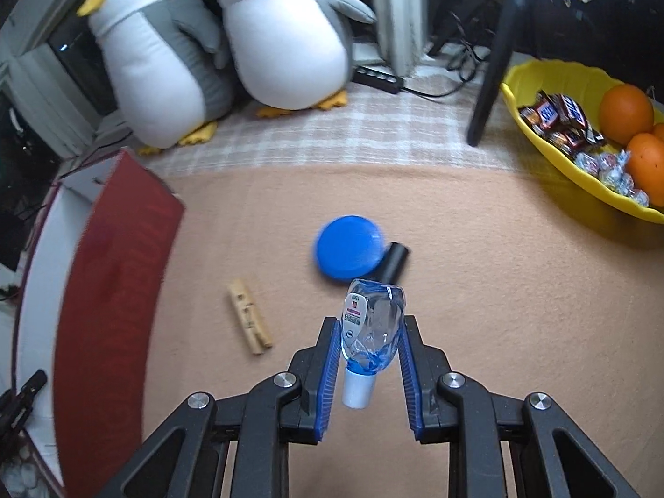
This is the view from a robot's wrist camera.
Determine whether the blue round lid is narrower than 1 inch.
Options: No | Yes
No

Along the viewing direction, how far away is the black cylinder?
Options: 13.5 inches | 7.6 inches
7.6 inches

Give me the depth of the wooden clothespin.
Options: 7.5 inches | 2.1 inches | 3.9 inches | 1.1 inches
7.5 inches

